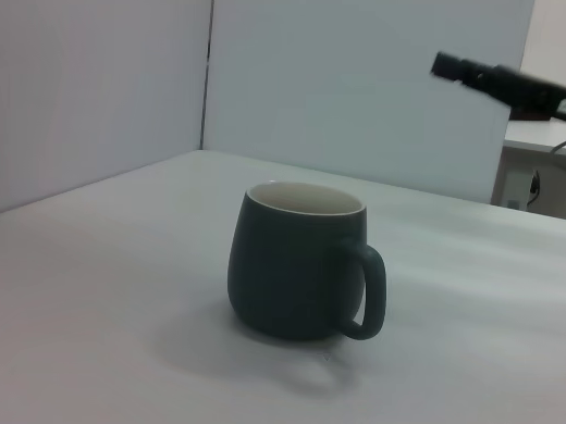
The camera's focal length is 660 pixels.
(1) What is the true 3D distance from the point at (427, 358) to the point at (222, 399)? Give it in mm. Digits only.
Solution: 140
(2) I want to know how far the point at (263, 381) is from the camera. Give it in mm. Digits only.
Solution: 379
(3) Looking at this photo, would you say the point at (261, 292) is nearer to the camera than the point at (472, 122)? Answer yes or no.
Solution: Yes.
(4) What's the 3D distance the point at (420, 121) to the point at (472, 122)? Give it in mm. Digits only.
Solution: 63
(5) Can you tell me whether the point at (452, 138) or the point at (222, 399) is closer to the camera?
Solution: point at (222, 399)
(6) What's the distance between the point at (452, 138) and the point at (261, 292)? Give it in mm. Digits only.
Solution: 483
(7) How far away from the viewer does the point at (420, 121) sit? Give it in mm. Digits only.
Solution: 828
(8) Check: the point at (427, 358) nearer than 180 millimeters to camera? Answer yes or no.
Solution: No.
